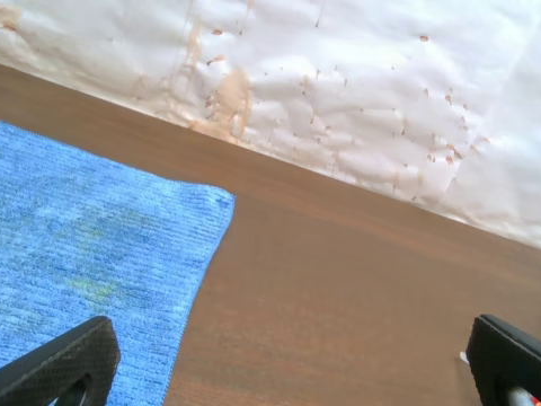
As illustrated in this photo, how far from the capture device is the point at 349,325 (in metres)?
0.34

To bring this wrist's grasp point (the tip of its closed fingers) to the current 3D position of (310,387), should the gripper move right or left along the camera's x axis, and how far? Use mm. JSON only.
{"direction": "right", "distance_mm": 27}

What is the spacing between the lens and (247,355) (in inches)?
11.17

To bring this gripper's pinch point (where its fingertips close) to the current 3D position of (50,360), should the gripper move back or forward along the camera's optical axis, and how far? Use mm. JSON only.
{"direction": "back", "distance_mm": 20}

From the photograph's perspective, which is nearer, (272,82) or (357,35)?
(357,35)

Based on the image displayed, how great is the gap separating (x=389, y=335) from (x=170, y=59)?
49.5 centimetres

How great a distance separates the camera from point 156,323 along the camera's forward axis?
0.28 metres

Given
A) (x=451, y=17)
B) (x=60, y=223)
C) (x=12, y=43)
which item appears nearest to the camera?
(x=60, y=223)

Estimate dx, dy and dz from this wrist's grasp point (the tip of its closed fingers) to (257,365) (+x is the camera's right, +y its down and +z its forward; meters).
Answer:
(-0.014, 0.088, 0.182)

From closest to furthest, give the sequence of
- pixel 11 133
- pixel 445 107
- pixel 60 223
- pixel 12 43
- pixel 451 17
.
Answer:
pixel 60 223 → pixel 11 133 → pixel 451 17 → pixel 445 107 → pixel 12 43

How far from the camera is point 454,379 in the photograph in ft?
1.06

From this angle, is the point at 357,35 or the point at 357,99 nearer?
the point at 357,35

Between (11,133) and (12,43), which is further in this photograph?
(12,43)

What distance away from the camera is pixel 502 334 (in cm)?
7.8

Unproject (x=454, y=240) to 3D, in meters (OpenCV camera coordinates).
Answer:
(0.289, 0.059, 0.561)

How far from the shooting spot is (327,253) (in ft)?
1.42

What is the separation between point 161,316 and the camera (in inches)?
11.37

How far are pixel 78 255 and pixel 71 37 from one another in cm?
42.3

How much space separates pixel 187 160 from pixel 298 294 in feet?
0.85

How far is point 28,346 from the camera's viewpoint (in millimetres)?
240

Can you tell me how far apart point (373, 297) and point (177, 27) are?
470 millimetres

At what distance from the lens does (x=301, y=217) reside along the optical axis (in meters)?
0.48

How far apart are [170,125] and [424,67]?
1.318 feet

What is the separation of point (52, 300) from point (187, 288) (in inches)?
3.95

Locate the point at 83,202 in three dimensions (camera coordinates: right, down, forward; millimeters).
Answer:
(-187, 0, 374)

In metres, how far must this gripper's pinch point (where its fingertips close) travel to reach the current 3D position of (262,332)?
0.22

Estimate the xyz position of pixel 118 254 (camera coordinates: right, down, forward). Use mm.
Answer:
(-134, 46, 329)
